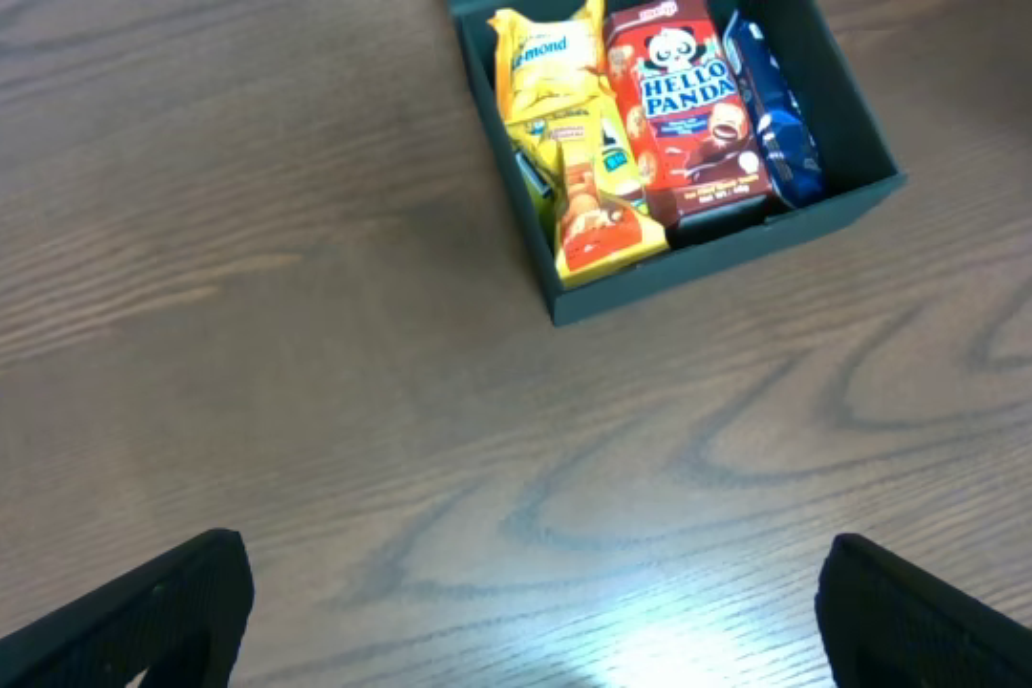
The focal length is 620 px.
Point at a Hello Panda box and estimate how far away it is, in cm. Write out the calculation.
Pixel: (669, 75)
Edges: (630, 136), (740, 99)
Size in the image = √((740 − 630)² + (136 − 99)²) = 116 px
True size ≈ 6.9 cm
Distance = focal length × true size / size in the image = 620 × 6.9 / 116 = 36.9 cm
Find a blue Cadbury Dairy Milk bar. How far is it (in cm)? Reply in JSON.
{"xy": [788, 146], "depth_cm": 37.9}
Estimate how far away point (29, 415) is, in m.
0.411
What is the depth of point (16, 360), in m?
0.418
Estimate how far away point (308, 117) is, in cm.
43.9
